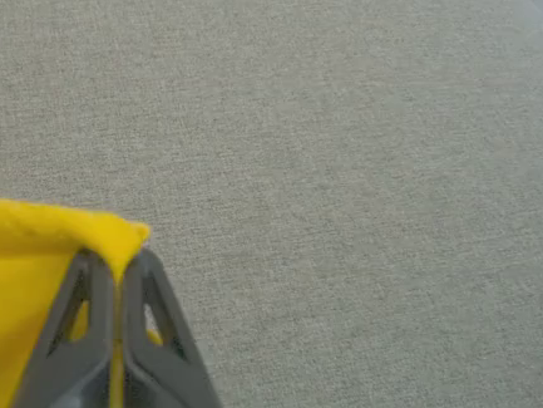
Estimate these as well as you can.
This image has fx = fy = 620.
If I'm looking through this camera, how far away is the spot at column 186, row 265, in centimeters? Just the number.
25.5

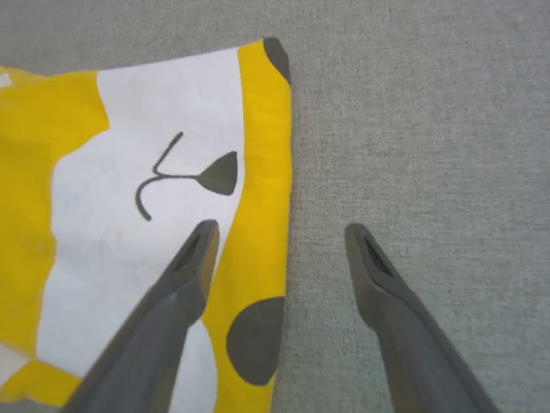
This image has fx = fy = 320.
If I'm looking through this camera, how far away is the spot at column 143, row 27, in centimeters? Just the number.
18.1

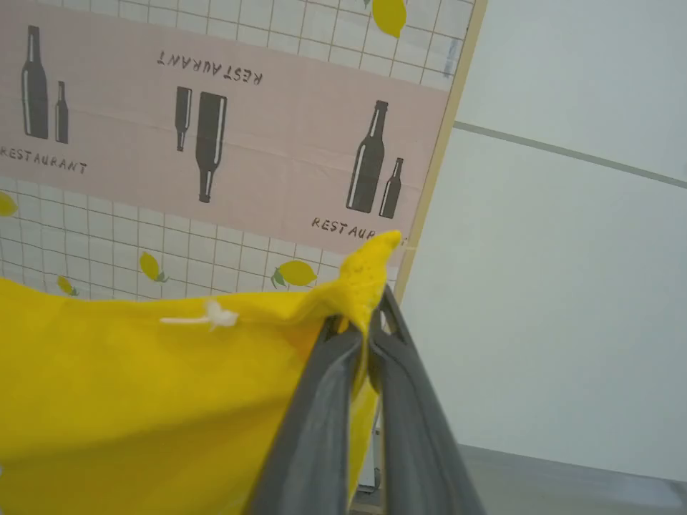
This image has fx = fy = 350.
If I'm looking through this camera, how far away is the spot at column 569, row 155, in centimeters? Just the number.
72.9

